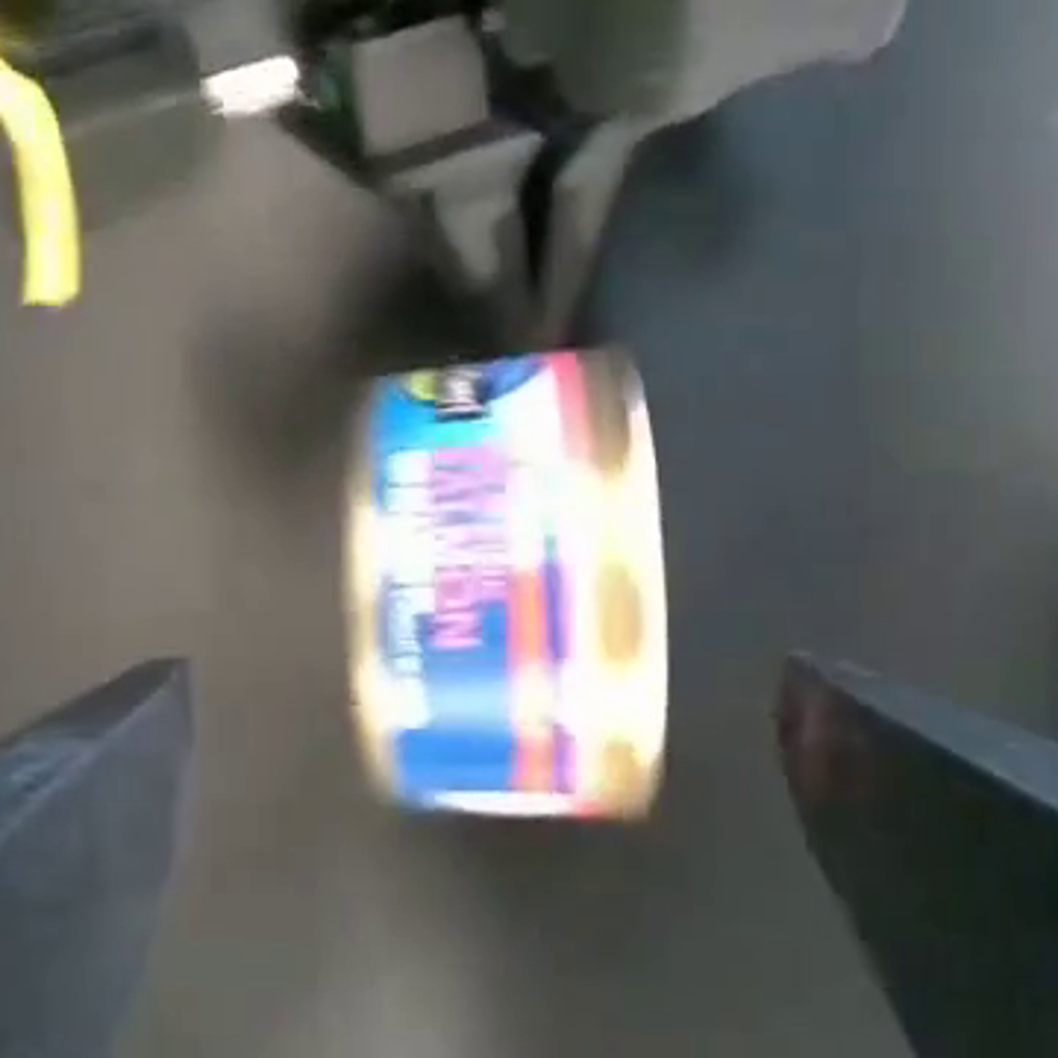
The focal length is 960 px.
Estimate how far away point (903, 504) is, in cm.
23.1
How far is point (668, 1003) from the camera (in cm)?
21.2
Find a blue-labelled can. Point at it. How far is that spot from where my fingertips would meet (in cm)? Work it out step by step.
Where the fingertips would meet: pixel (494, 693), depth ~ 10.9 cm
Blue-labelled can: pixel (509, 606), depth ~ 15.3 cm
Forward = object depth - fingertip depth = 15.3 - 10.9 = 4.4 cm
Right of the fingertips ~ 0.7 cm
Down from the fingertips ~ -0.6 cm
Straight-line distance = sqrt(forward**2 + right**2 + down**2) = sqrt(4.4**2 + 0.7**2 + (-0.6)**2) = 4.5 cm
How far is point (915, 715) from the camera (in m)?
0.086
